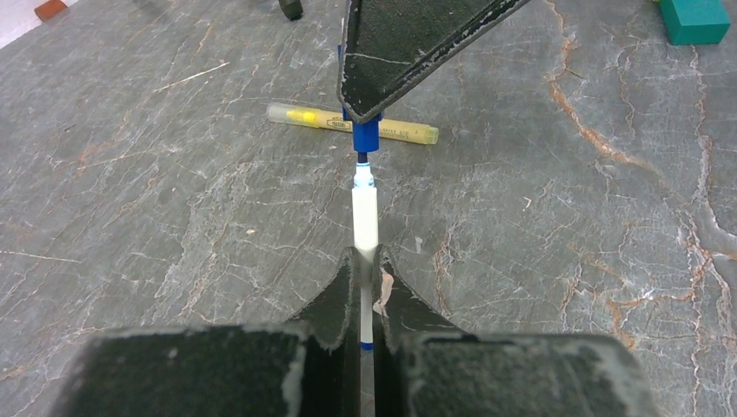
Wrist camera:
Where along the depth axis is the spot at pixel (x=688, y=248), counting from the camera? (Unit: millimetres) A rough figure will do.
~163 millimeters
Compared with the blue pen cap @ (x=364, y=135), is the spot at pixel (x=221, y=33) closer to the camera?
Nope
How far is the blue pen cap @ (x=364, y=135) from the white pen @ (x=364, y=218)? (Unit: millimetres) A rough figure will do.
~29 millimeters
Can you tell how far the white pen @ (x=364, y=218) is from the camera? (Unit: millimetres) A rough figure will do.
~133 millimeters
Using depth, how far is the spot at pixel (x=688, y=248) from the spot at pixel (x=187, y=293)? (Unit: millimetres) A rough figure will do.
~241 millimeters
i need the depth for the spot at pixel (x=649, y=216)
(Unit: millimetres) A rough figure will do.
~174 millimeters
